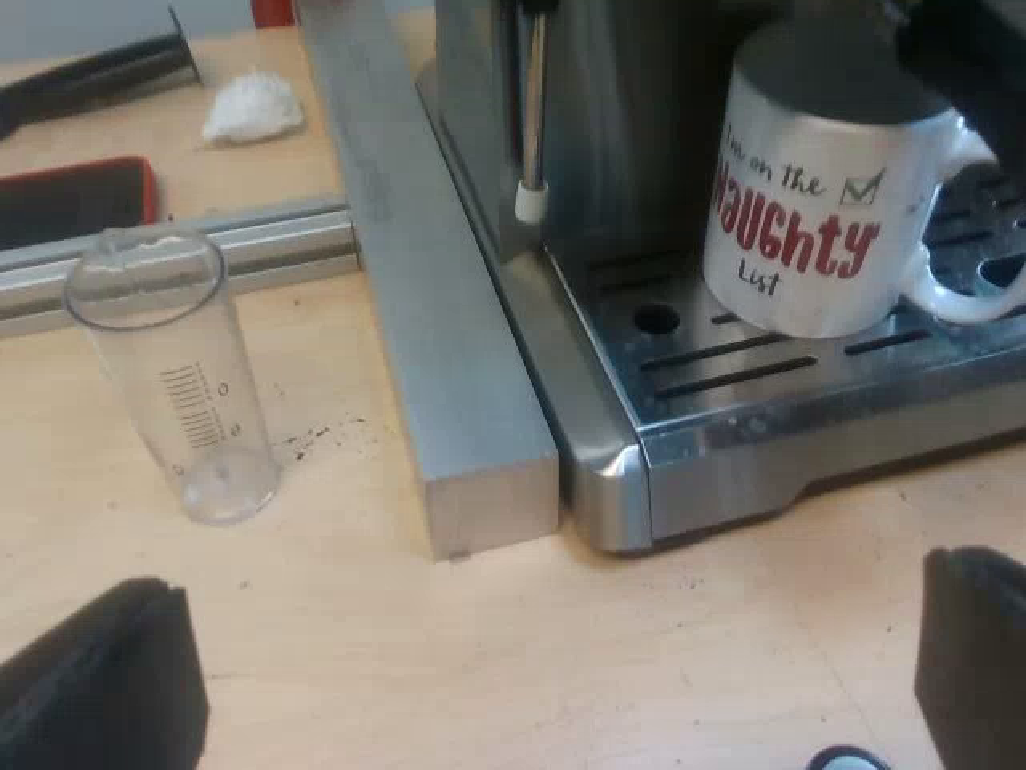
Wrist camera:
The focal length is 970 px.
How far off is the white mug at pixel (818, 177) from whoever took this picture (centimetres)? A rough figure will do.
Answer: 33 centimetres, roughly.
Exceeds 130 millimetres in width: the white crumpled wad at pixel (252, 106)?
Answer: no
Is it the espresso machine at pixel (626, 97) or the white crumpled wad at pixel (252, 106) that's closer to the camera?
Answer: The espresso machine, I think.
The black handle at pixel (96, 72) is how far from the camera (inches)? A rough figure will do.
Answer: Roughly 24 inches.
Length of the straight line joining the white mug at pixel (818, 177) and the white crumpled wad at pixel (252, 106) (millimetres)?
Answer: They're about 379 millimetres apart.
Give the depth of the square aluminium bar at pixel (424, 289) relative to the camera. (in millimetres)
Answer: 416 millimetres from the camera.
